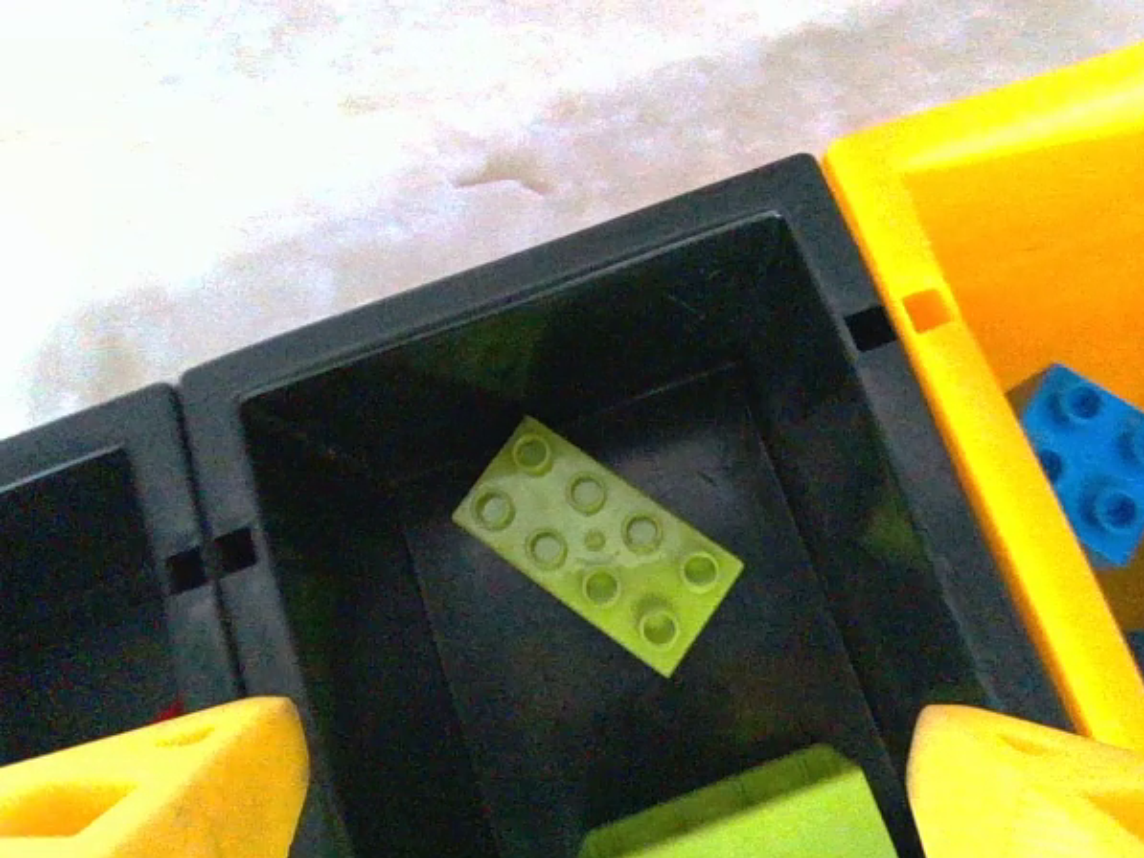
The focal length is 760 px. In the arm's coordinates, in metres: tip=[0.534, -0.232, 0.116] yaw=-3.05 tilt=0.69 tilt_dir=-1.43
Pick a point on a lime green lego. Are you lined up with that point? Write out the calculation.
Lime green lego: pixel (581, 531)
Going straight down, the gripper lands at: (619, 693)
Offset right in the image ~ -0.009 m
Offset up in the image ~ 0.038 m
Image right, in the arm's axes = (cos(yaw), sin(yaw)) = (cos(-3.05), sin(-3.05)) = (-0.996, -0.091)
Image up, in the arm's axes = (-sin(yaw), cos(yaw)) = (0.091, -0.996)
Move = offset right * image right + offset up * image up = -0.009 * (-0.996, -0.091) + 0.038 * (0.091, -0.996) = (0.012, -0.037) m
Goal = tip + move = (0.534, -0.232) + (0.012, -0.037) = (0.546, -0.269) m
Length of the move = sqrt(0.012**2 + (-0.037)**2) = 0.039 m
Lined up (within 0.02 m)? 0.039 >= 0.02, so no
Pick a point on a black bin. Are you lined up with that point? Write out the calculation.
Black bin: pixel (704, 336)
Going straight down, the gripper lands at: (619, 693)
Offset right in the image ~ 0.021 m
Offset up in the image ~ 0.081 m
Image right, in the arm's axes = (cos(yaw), sin(yaw)) = (cos(-3.05), sin(-3.05)) = (-0.996, -0.091)
Image up, in the arm's axes = (-sin(yaw), cos(yaw)) = (0.091, -0.996)
Move = offset right * image right + offset up * image up = 0.021 * (-0.996, -0.091) + 0.081 * (0.091, -0.996) = (-0.014, -0.083) m
Goal = tip + move = (0.534, -0.232) + (-0.014, -0.083) = (0.520, -0.315) m
Length of the move = sqrt((-0.014)**2 + (-0.083)**2) = 0.084 m
Lined up (within 0.02 m)? 0.084 >= 0.02, so no
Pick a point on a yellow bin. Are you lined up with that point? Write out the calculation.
Yellow bin: pixel (1037, 221)
Going straight down, the gripper lands at: (619, 693)
Offset right in the image ~ 0.096 m
Offset up in the image ~ 0.107 m
Image right, in the arm's axes = (cos(yaw), sin(yaw)) = (cos(-3.05), sin(-3.05)) = (-0.996, -0.091)
Image up, in the arm's axes = (-sin(yaw), cos(yaw)) = (0.091, -0.996)
Move = offset right * image right + offset up * image up = 0.096 * (-0.996, -0.091) + 0.107 * (0.091, -0.996) = (-0.086, -0.115) m
Goal = tip + move = (0.534, -0.232) + (-0.086, -0.115) = (0.448, -0.347) m
Length of the move = sqrt((-0.086)**2 + (-0.115)**2) = 0.144 m
Lined up (within 0.02 m)? 0.144 >= 0.02, so no
